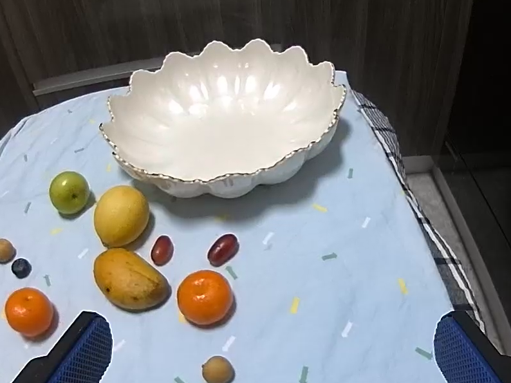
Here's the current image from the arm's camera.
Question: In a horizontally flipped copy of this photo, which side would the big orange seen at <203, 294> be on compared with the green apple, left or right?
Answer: left

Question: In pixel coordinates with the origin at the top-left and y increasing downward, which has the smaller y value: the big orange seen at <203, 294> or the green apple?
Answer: the green apple

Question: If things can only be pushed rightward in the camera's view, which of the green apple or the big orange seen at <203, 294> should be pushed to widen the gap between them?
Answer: the big orange

